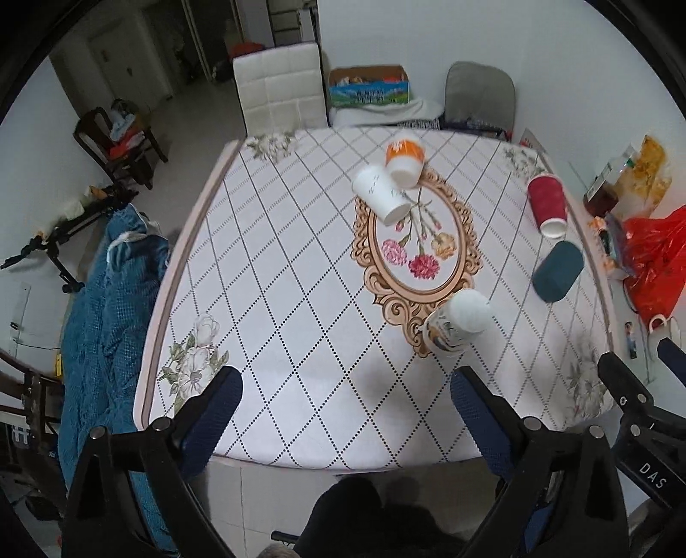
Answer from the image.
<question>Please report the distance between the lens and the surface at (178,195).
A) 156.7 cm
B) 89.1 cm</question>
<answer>A</answer>
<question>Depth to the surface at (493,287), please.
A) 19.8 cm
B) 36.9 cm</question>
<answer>B</answer>
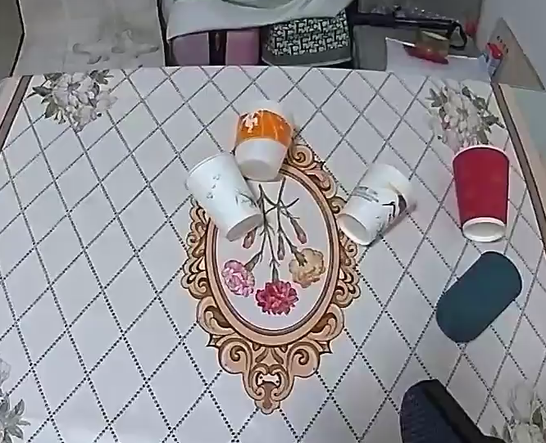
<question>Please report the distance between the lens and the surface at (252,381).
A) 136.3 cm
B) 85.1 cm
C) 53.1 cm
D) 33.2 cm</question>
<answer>C</answer>
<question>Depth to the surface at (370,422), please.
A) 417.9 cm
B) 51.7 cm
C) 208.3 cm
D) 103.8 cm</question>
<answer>B</answer>
